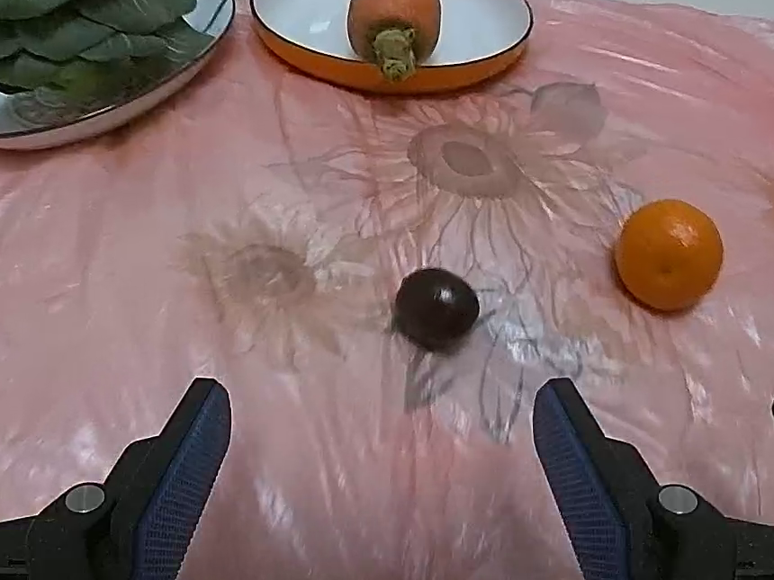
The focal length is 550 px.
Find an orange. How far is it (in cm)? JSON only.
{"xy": [667, 248], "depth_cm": 18.7}
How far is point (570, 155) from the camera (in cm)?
25.2
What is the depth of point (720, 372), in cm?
18.3
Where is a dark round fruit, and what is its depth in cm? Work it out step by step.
Location: (436, 309)
Edges: (400, 286), (469, 331)
Apparent span = √((469 − 400)² + (331 − 286)²) = 82 px
Actual span ≈ 2.7 cm
Distance from the camera = focal length × actual span ÷ apparent span = 550 × 2.7 ÷ 82 = 18.1 cm
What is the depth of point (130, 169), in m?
0.22
